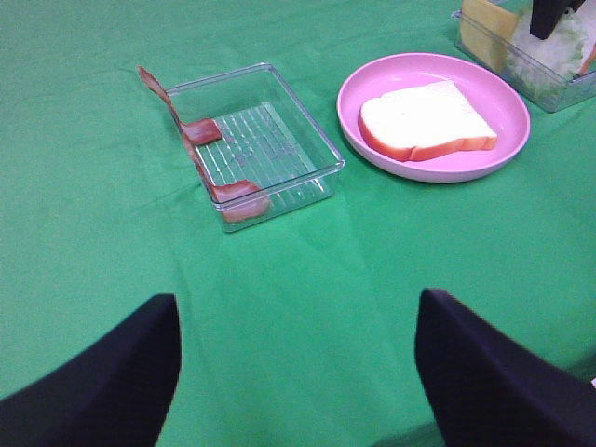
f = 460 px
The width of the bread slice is 0.132 m.
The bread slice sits 0.508 m from the camera.
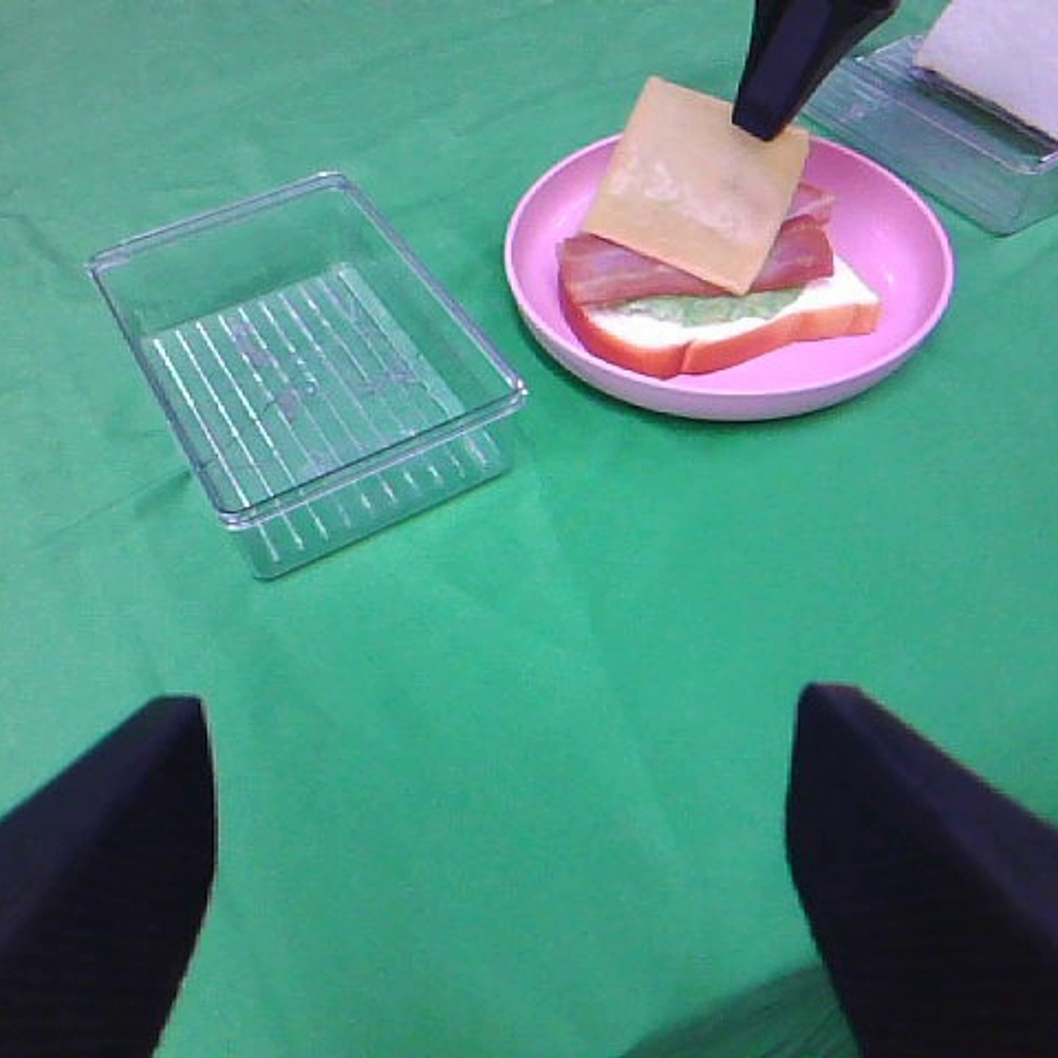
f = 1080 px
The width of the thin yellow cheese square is 0.086 m.
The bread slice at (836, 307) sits 0.506 m from the camera.
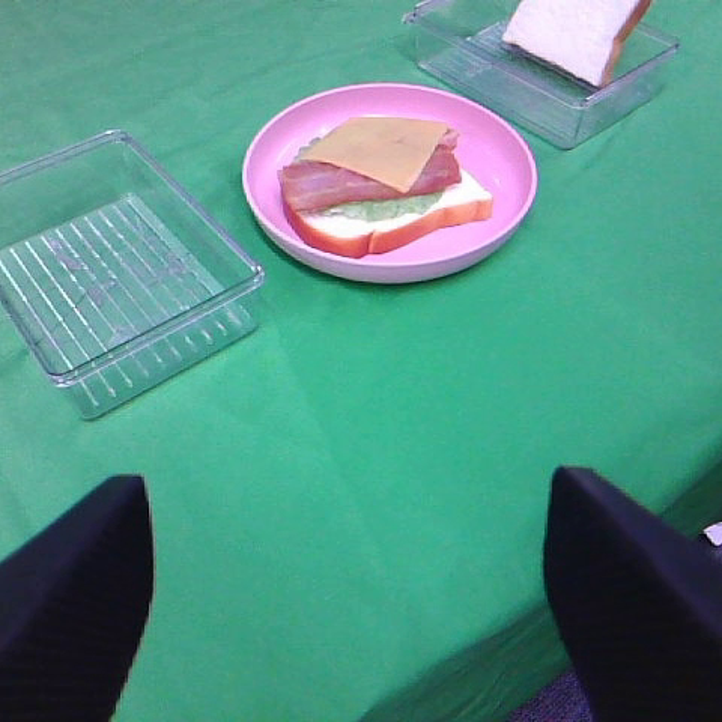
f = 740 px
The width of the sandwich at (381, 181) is 0.129 m.
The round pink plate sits 0.569 m from the camera.
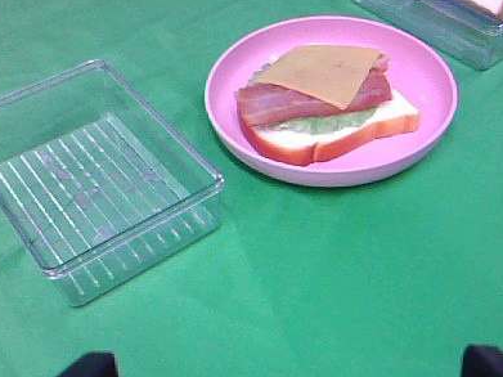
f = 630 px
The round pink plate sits 0.567 m from the camera.
